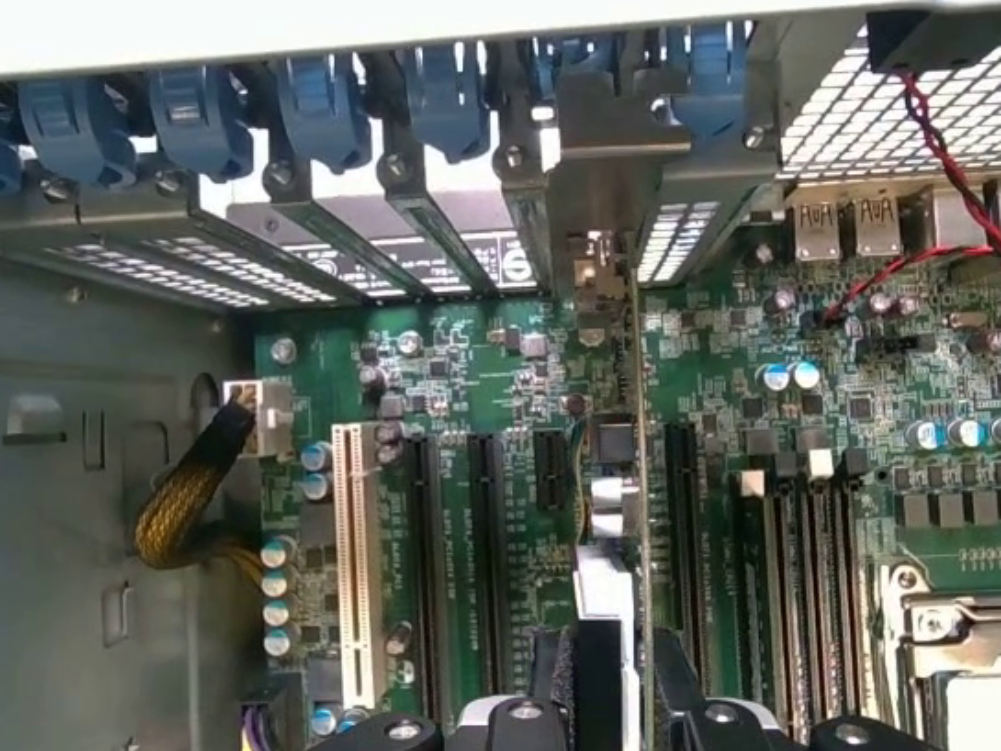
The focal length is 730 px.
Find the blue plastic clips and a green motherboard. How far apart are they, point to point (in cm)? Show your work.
Blue plastic clips: pixel (314, 107), depth ≈ 11.1 cm
Green motherboard: pixel (845, 408), depth ≈ 22.7 cm
Offset in the image plane ≈ 13.9 cm
Depth offset = 22.7 − 11.1 = 11.6 cm
Total distance = √(offset in the image plane² + depth offset²) = √(13.9² + 11.6²) = 18.1 cm
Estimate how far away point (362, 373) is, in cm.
22.7
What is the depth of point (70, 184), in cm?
12.7
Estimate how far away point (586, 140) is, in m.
0.117
